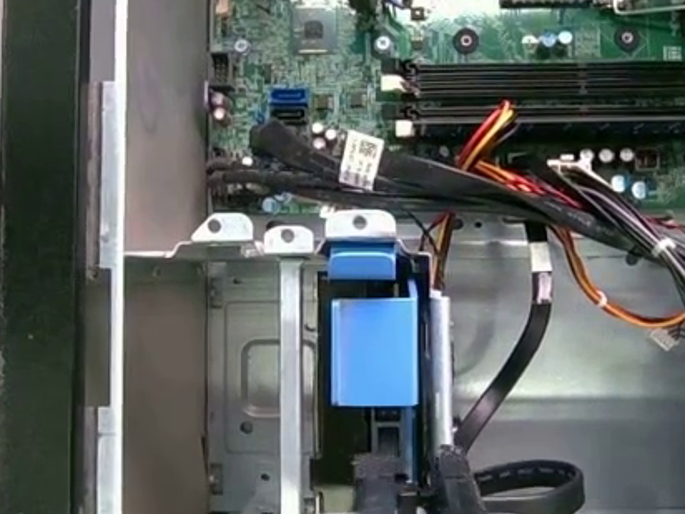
Measured from the camera, point column 491, row 135 is 23.5 cm away.
From where the picture was taken, the disk @ column 374, row 351 is about 16.2 cm away.
Between point column 157, row 464 and point column 187, row 70, the one that comes first in depth is point column 157, row 464.
Looking through the camera, point column 73, row 296 is about 15.0 cm away.
